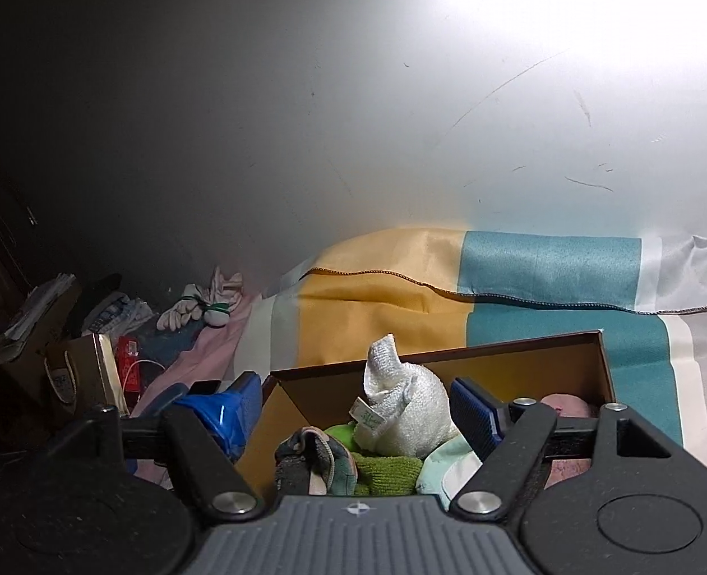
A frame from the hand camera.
Q: What's the z-distance of the point at (x=315, y=391) from the camera? A rough figure will do.
A: 423 mm
Q: The point at (x=322, y=342) and the point at (x=536, y=47): distance? A rough figure will do.
A: 456 mm
Q: Give an estimate of the distance between the point at (x=454, y=337) and the point at (x=280, y=111). A rough figure will do.
A: 398 mm
Q: From where this photo was taken, how far away is the point at (x=454, y=337)? A rough figure will do.
A: 478 mm
Q: i need the depth for the point at (x=236, y=100)
A rough figure will do.
A: 587 mm
Q: The point at (x=322, y=342) vs the point at (x=619, y=238): how much deeper into the scene is the first? A rough figure will do.
A: 122 mm
Q: Which is the more distant of the point at (x=536, y=47) and the point at (x=280, y=111)?
A: The point at (x=280, y=111)
